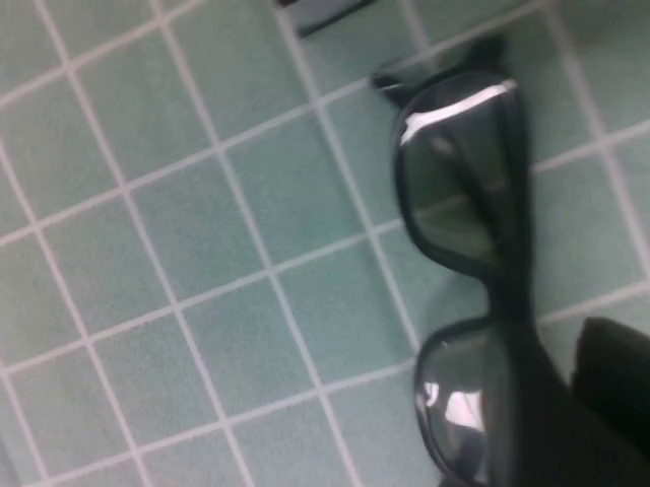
<question>Looking at this photo, is pixel (621, 256) or pixel (216, 387) farther from where the picture was taken?</question>
<answer>Pixel (216, 387), I'd say.</answer>
<question>Report the depth value at pixel (464, 144).</question>
<answer>That's 214 mm.</answer>
<question>Less than 140 mm from the camera: is that where pixel (277, 267) is? Write 1 for yes and 0 for no.</question>
<answer>0</answer>
<question>How far is pixel (395, 120) from pixel (83, 430)?</question>
<answer>Just about 180 mm.</answer>
